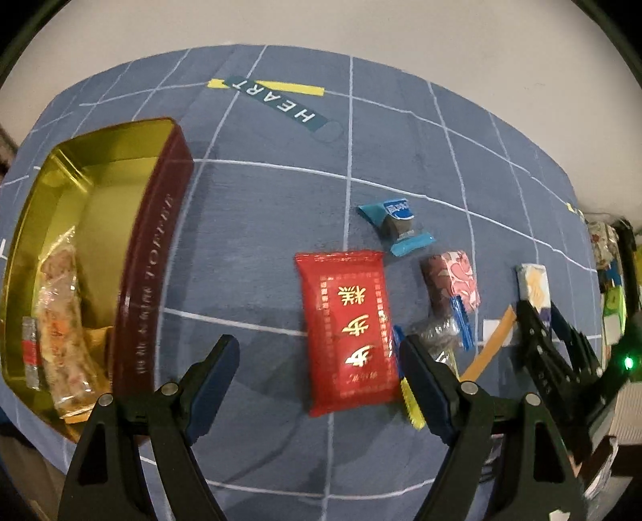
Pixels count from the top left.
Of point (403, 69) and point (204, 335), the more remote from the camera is point (403, 69).
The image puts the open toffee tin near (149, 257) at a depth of 13.0cm.
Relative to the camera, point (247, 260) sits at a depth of 16.6cm.
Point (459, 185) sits 22.0cm from the camera.
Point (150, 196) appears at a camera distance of 12.0cm.
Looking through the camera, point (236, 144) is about 19.0cm away.
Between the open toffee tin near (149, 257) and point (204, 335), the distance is 6.3cm.
